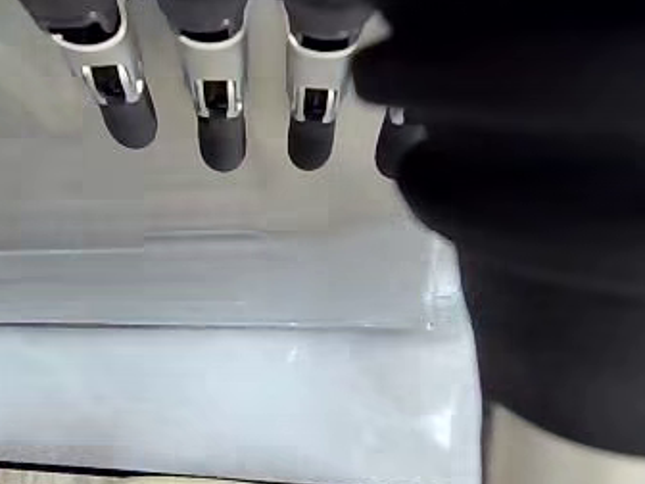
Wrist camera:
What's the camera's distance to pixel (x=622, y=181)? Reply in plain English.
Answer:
Estimated at 5.9 cm.
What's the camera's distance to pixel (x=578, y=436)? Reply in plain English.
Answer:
Estimated at 7.3 cm.
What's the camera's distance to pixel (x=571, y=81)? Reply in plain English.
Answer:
Estimated at 5.4 cm.
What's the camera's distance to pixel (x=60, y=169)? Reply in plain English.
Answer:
Estimated at 19.0 cm.
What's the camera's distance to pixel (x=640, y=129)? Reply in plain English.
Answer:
Estimated at 5.6 cm.
